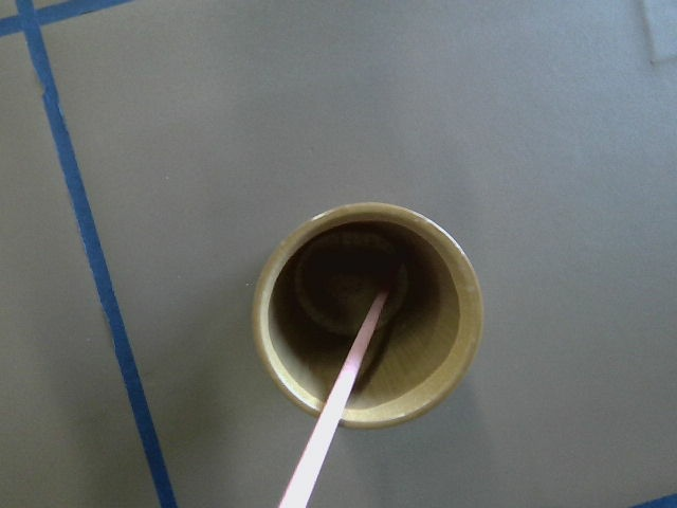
depth reading for the tan round holder at [464, 306] ... 18.3 centimeters
line length the spot at [455, 215] to the spot at [515, 333] ... 8.5 centimeters
viewer distance to the pink chopstick ... 17.6 centimeters
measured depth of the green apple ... No green apple visible
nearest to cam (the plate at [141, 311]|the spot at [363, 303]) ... No plate in this image
